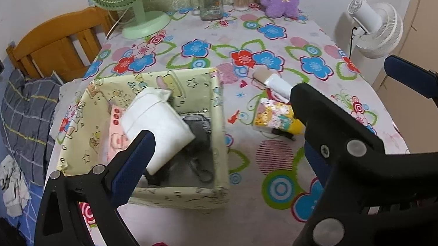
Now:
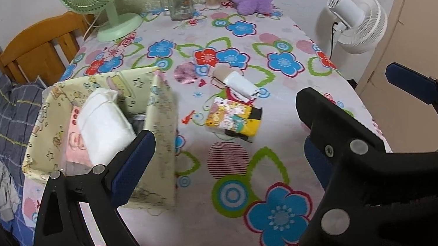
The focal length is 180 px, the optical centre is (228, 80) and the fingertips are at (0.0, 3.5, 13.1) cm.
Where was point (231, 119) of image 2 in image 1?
[279, 119]
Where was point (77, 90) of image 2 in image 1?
[118, 88]
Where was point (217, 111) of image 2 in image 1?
[265, 111]
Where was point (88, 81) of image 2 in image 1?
[134, 80]
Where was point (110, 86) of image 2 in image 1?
[159, 86]
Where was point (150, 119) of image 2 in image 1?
[219, 120]
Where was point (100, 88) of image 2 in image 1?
[149, 88]
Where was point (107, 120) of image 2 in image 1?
[163, 120]
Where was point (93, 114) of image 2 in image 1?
[145, 115]
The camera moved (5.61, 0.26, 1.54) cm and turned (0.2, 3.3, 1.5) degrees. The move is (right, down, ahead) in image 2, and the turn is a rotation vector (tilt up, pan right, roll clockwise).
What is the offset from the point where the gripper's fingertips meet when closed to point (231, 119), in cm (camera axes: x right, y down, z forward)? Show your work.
Match in image 1: (279, 119)
Lens distortion: small
With the camera's turn undone = (279, 119) rotated by (-0.2, -3.3, -1.5) degrees = (269, 118)
Parallax in x = 269 − 231 = 38 px
Pixels from centre = 269 − 228 = 41 px
Depth = (focal length × move right − pixels from centre × move ahead) ÷ parallax = (180 × 5.61 − 41 × 1.54) ÷ 38 = (1009.8 − 63.14) ÷ 38 = 946.66 ÷ 38 = 24.9 cm
Right of the camera = (x − centre x) × depth ÷ focal length = (231 − 228) × 24.9 ÷ 180 = 0.4 cm
Down from the camera = (y − centre y) × depth ÷ focal length = (119 − 80) × 24.9 ÷ 180 = 5.4 cm
From the fingertips = (right, down, depth) − fingertips = (0.4, 5.4, 24.9) − (0.0, 3.5, 13.1) = (0.4, 1.9, 11.8) cm
Between the fingers? no
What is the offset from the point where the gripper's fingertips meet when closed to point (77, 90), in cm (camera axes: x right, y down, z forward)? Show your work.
Match in image 1: (118, 88)
Lens distortion: too large to triangulate
Depth ≈ 19.9 cm
Right of the camera ≈ -22.5 cm
Down from the camera ≈ 1.5 cm
From the fingertips = (right, down, depth) − fingertips = (-22.5, 1.5, 19.9) − (0.0, 3.5, 13.1) = (-22.5, -2.0, 6.8) cm
Between the fingers? no
